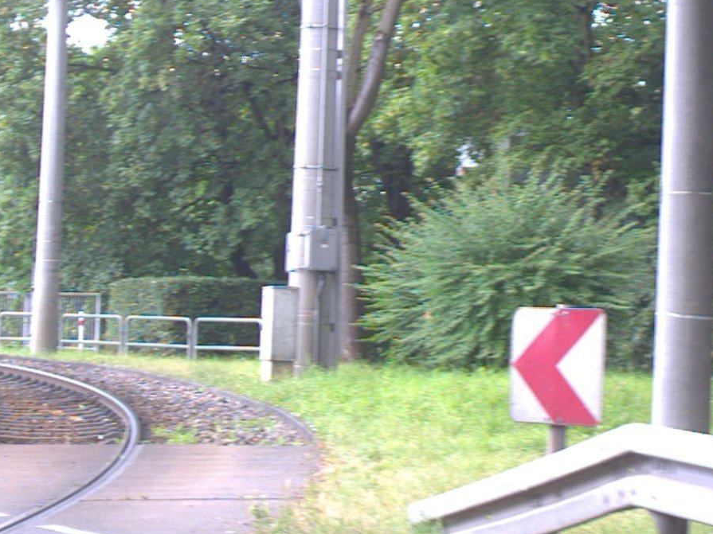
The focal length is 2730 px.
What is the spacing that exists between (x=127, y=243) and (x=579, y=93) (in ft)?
40.3

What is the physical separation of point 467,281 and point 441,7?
14.1 m

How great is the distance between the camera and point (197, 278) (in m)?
50.1

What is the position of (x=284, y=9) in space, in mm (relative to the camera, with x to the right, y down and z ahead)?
(-1255, -4493, 47871)

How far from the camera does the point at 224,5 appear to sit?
162ft

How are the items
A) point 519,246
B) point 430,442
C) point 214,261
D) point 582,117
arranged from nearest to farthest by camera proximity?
point 430,442
point 519,246
point 582,117
point 214,261

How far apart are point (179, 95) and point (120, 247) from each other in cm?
410

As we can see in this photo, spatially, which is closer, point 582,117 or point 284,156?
point 582,117

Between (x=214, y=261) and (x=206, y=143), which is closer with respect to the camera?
(x=206, y=143)

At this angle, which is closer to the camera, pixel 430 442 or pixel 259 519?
pixel 259 519

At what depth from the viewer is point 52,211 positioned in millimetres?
51415

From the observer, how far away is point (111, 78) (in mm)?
51659

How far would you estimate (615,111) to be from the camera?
43.3 m

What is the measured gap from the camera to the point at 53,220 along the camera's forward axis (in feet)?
168

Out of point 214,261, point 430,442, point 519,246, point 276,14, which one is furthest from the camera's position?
point 214,261

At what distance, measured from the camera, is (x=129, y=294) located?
52.0m

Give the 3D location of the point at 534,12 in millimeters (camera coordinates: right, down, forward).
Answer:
(2329, -3326, 35908)

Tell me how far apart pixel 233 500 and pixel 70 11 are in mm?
33282

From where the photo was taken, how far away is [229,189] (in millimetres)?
60156

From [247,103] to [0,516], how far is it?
40054mm

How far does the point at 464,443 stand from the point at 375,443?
66cm

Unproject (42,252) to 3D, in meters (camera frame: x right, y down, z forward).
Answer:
(-6.25, -0.28, 54.18)

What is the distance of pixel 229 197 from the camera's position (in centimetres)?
5587
